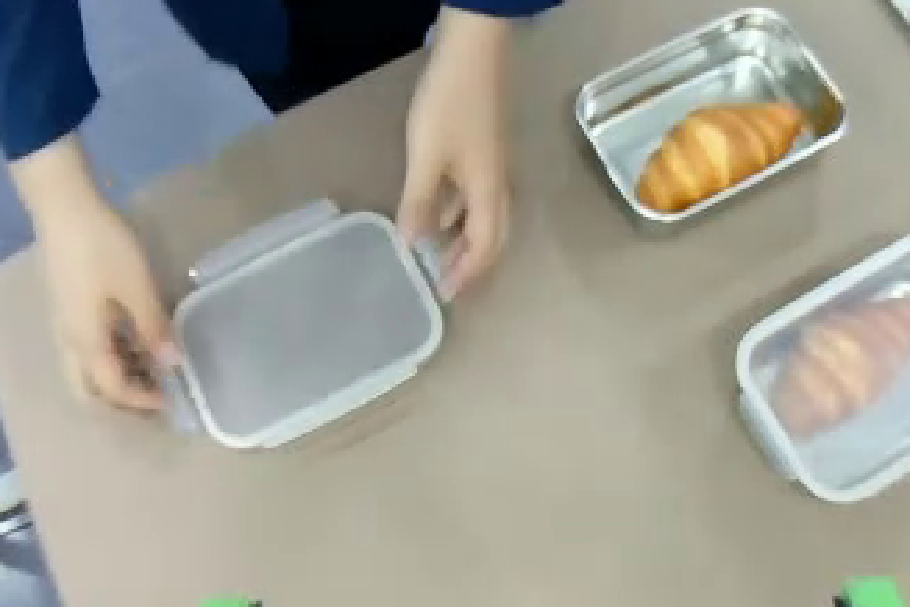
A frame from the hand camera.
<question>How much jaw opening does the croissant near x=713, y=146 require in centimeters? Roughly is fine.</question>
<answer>6</answer>
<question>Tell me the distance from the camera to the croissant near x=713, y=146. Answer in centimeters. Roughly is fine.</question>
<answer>71</answer>
